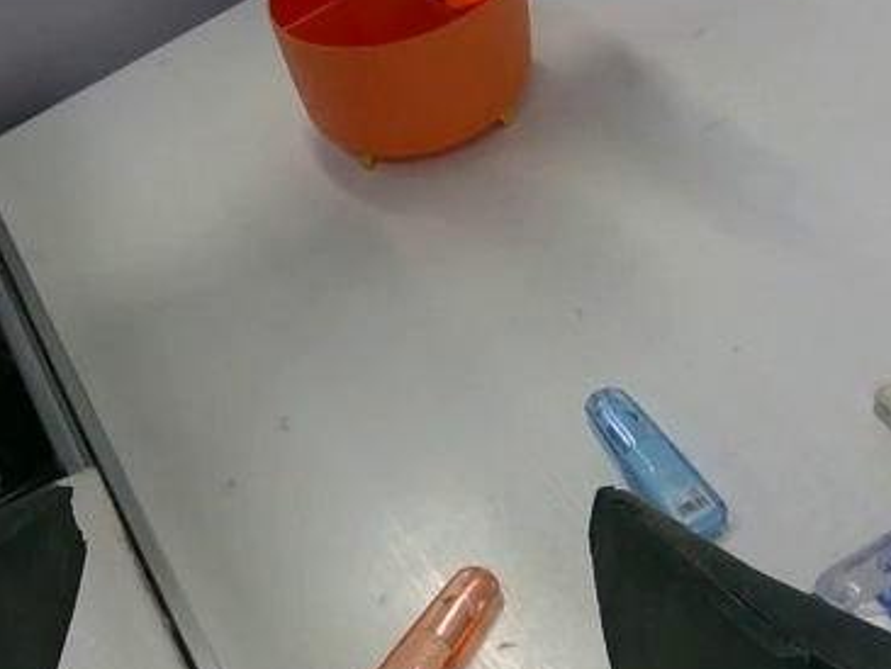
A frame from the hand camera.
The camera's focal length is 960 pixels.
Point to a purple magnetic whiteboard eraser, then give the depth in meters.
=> not in view
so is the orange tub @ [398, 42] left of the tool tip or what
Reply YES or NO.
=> NO
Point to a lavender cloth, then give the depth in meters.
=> not in this picture
